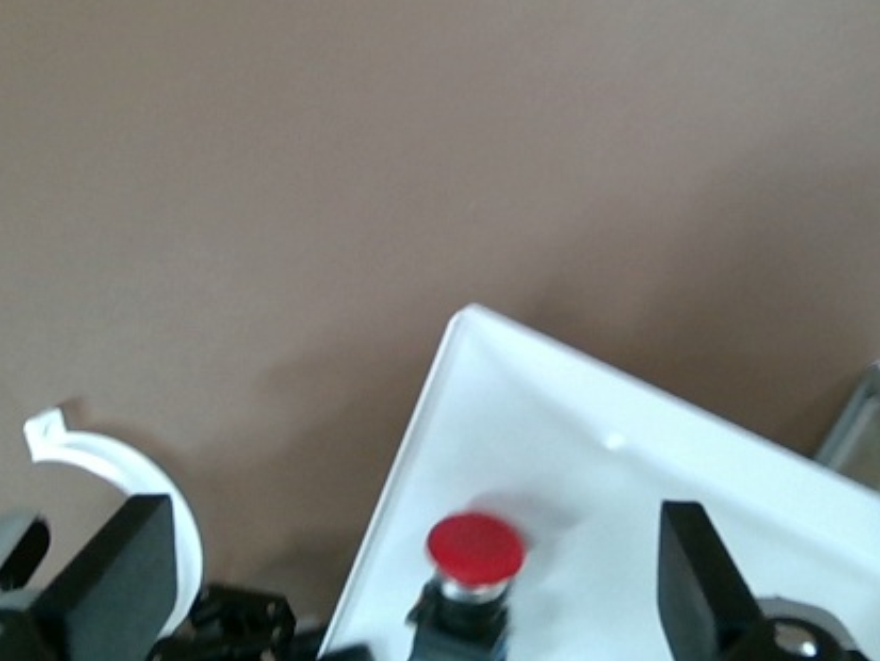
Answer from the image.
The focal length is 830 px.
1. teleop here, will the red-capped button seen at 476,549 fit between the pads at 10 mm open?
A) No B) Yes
A)
